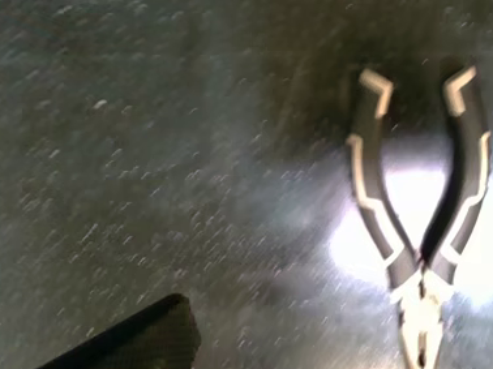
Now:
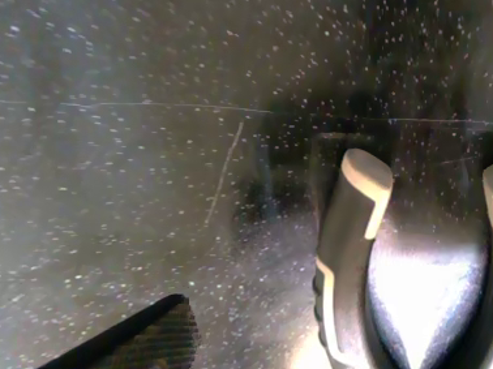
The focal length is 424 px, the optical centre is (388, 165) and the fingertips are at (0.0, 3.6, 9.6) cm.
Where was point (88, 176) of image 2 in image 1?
[210, 101]
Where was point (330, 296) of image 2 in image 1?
[359, 155]
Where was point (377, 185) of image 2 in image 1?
[381, 83]
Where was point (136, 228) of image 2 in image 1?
[236, 134]
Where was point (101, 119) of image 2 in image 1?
[221, 64]
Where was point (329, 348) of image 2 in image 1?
[359, 198]
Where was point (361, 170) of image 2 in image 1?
[372, 77]
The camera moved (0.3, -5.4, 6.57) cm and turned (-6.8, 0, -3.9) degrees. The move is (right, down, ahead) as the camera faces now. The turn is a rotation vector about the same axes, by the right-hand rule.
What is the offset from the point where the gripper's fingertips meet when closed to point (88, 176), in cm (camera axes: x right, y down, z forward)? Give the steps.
In image 1: (210, 101)
Lens distortion: small
Corrected for the turn = (210, 101) rotated by (6.8, 0, 3.9) degrees = (212, 36)
Shift in y = 36 - 176 = -140 px
Pixels from centre = 36 - 165 = -129 px
Depth = (focal length · move down - pixels from centre · move ahead) / shift = (424 · (-5.4) - (-129) · 6.57) / (-140) = (-2289.6 - (-847.53)) / (-140) = -1442.07 / (-140) = 10.3 cm
Right of the camera = (x - centre x) · depth / focal length = (88 - 388) · 10.3 / 424 = -7.3 cm
Down from the camera = (y - centre y) · depth / focal length = (176 - 165) · 10.3 / 424 = 0.3 cm
Offset = (right, down, depth) - fingertips = (-7.3, 0.3, 10.3) - (0.0, 3.6, 9.6) = (-7.3, -3.3, 0.7) cm
Would closing now pinch that exact spot? no
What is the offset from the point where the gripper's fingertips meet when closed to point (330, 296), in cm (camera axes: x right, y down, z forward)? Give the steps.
In image 1: (359, 155)
Lens distortion: small
Corrected for the turn = (359, 155) rotated by (6.8, 0, 3.9) degrees = (361, 102)
Shift in y = 102 - 296 = -194 px
Pixels from centre = 102 - 165 = -63 px
Depth = (focal length · move down - pixels from centre · move ahead) / shift = (424 · (-5.4) - (-63) · 6.57) / (-194) = (-2289.6 - (-413.91)) / (-194) = -1875.69 / (-194) = 9.7 cm
Right of the camera = (x - centre x) · depth / focal length = (330 - 388) · 9.7 / 424 = -1.3 cm
Down from the camera = (y - centre y) · depth / focal length = (296 - 165) · 9.7 / 424 = 3.0 cm
Offset = (right, down, depth) - fingertips = (-1.3, 3.0, 9.7) - (0.0, 3.6, 9.6) = (-1.3, -0.6, 0.1) cm
Would closing now pinch that exact spot? yes
